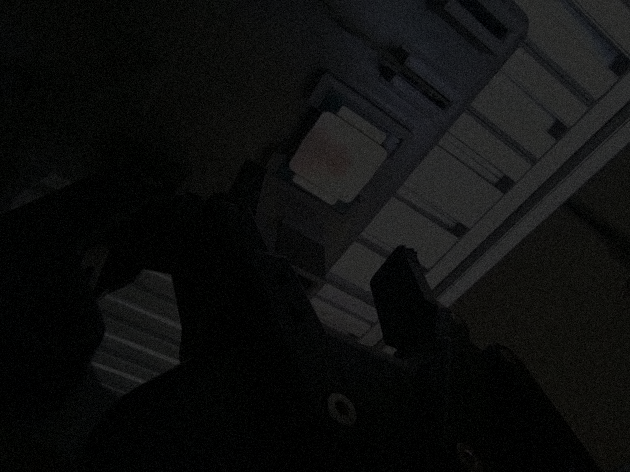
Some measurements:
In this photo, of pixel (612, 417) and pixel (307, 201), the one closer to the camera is pixel (307, 201).
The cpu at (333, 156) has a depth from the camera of 20.5 cm.
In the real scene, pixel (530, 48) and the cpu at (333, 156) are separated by 11.5 cm, point to point.
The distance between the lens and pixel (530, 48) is 19.9 cm.
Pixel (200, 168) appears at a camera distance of 22.3 cm.
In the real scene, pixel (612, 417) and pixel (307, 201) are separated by 223.5 cm, point to point.
